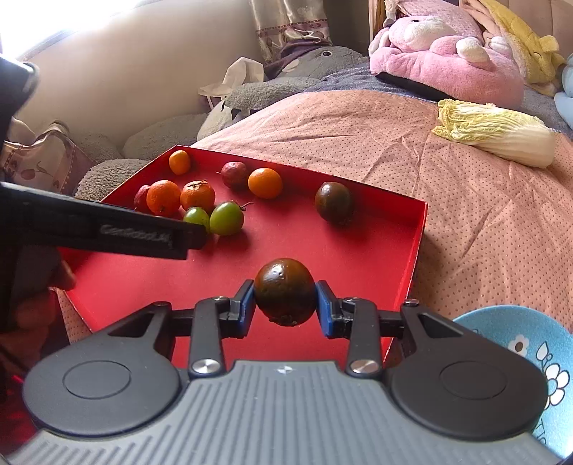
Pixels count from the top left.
With respect to the napa cabbage near (494, 132), does the dark tomato near (333, 203) appear down or up in the frame?
[1] up [2] down
-> 2
Is the dark tomato near (333, 203) narrower than a width of 9 centimeters?
[1] No [2] Yes
-> 2
Holding the camera still, in which sideways direction must the napa cabbage near (494, 132) be moved to be centred in the image?
[1] left [2] right
-> 1
Imagine someone sliding the red tray near (357, 247) over to the napa cabbage near (494, 132). Right or left, in the image?
[1] right [2] left
-> 1
